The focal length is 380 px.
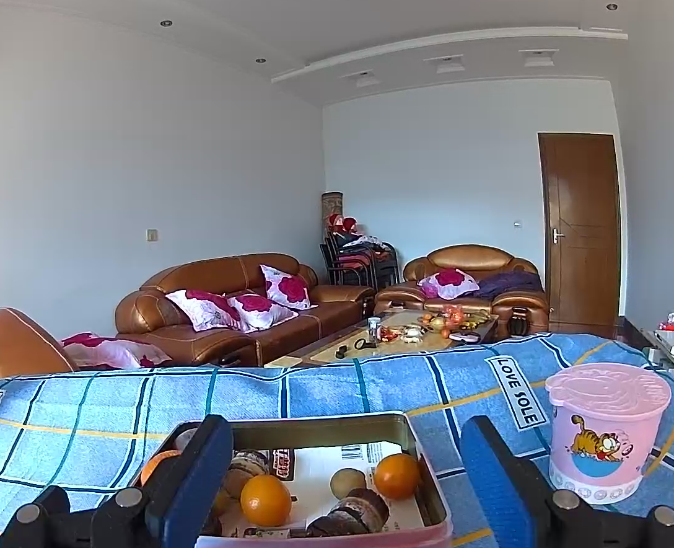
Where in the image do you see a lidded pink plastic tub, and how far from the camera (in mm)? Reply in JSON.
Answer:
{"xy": [603, 432], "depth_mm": 191}

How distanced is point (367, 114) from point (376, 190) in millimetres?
1013

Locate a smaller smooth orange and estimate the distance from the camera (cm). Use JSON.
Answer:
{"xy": [265, 500], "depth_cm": 21.9}

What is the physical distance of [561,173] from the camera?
3.63 meters

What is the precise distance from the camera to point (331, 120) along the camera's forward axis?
4737mm

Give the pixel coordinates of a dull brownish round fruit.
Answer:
(347,483)

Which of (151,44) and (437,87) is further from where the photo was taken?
(437,87)

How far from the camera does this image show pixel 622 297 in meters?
3.40

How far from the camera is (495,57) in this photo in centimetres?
326.8

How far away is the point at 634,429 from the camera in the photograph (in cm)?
17.9

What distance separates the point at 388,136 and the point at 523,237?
1.99 meters

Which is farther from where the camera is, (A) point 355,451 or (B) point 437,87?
(B) point 437,87

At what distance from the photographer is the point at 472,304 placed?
9.925ft

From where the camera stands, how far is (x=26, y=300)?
5.760 ft

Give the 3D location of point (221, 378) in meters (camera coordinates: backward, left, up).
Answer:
(-0.378, 0.123, -0.108)

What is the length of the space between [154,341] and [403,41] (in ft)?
11.24

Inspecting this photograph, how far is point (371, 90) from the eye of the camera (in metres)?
4.33

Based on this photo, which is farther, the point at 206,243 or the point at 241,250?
the point at 241,250

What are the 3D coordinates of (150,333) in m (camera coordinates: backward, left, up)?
(-2.111, 1.145, -0.340)

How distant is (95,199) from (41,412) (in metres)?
2.41
